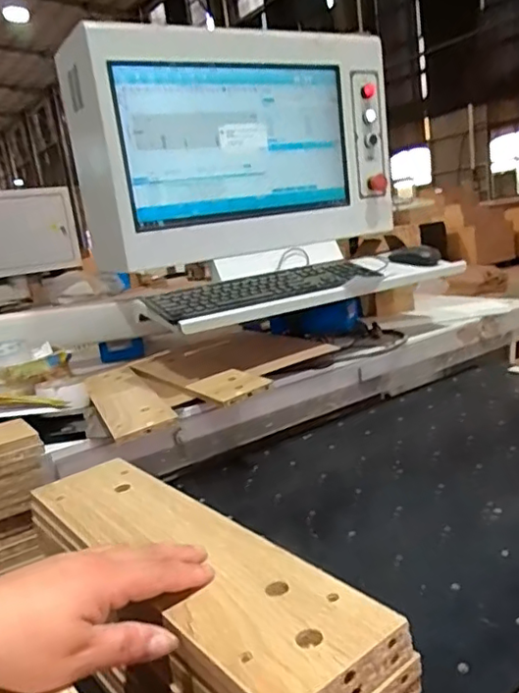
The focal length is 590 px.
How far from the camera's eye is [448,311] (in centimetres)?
131.9

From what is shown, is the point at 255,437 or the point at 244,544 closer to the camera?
the point at 244,544

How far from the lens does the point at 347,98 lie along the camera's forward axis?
3.794 feet

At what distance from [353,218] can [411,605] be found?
87.0 cm

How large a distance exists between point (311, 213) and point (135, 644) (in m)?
1.001

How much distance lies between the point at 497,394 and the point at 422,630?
0.675 meters

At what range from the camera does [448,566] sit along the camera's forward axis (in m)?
0.610

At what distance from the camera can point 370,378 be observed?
110.8 cm

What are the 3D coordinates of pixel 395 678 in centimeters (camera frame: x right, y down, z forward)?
(7.3, 17.9, 31.0)

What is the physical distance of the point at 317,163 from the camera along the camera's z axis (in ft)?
3.916

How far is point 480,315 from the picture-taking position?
126.4 centimetres

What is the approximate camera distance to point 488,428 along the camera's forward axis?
0.959m

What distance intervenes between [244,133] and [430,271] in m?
0.427

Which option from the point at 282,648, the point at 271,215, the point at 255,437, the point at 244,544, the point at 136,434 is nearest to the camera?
the point at 282,648

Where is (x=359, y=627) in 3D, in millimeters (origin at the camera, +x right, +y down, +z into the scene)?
(54, 152, 314)

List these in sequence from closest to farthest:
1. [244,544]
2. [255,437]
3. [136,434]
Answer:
1. [244,544]
2. [136,434]
3. [255,437]

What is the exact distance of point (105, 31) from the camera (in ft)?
2.983

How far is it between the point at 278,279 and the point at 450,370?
1.566 feet

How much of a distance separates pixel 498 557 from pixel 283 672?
40.8 centimetres

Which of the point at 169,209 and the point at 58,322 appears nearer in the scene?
the point at 169,209

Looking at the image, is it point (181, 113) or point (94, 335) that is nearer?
point (181, 113)

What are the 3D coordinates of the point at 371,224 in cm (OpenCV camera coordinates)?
(23.7, -25.8, 125.5)

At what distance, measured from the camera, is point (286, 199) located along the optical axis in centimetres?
116.8
